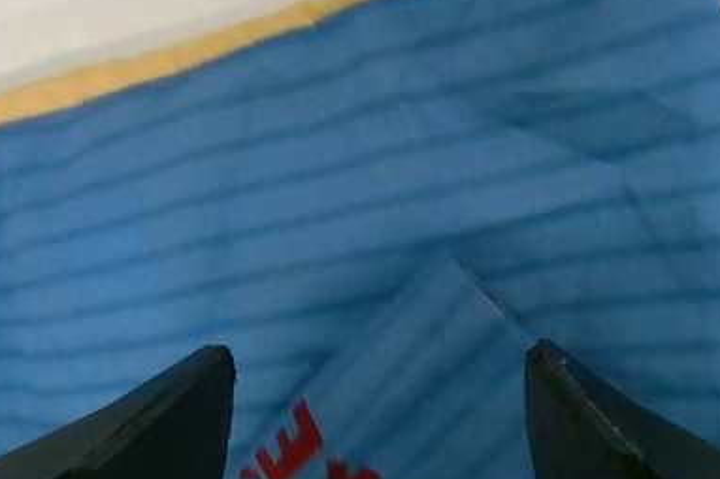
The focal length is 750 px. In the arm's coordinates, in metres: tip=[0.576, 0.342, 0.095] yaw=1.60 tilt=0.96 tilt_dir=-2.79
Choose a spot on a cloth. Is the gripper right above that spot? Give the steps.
Cloth: at (540, 115)
Where the gripper would land: (437, 346)
Gap right in the image ≈ 0.025 m
Gap up in the image ≈ 0.053 m
Image right, in the arm's axes = (cos(yaw), sin(yaw)) = (cos(1.60), sin(1.60)) = (-0.029, 1.000)
Image up, in the arm's axes = (-sin(yaw), cos(yaw)) = (-1.000, -0.029)
Move = gap right · image right + gap up · image up = 0.025 · (-0.029, 1.000) + 0.053 · (-1.000, -0.029) = (-0.054, 0.023) m
Goal = tip + move = (0.576, 0.342) + (-0.054, 0.023) = (0.522, 0.365) m
Distance to move = √((-0.054)² + 0.023²) = 0.059 m
Lined up (within 0.02 m)? 0.059 ≥ 0.02, so no
